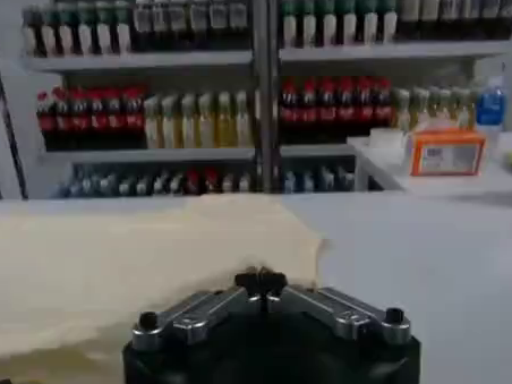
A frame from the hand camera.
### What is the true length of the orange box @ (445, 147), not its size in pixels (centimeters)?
14.9 centimeters.

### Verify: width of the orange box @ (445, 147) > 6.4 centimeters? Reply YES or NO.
YES.

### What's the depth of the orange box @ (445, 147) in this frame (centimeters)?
82.0 centimeters.

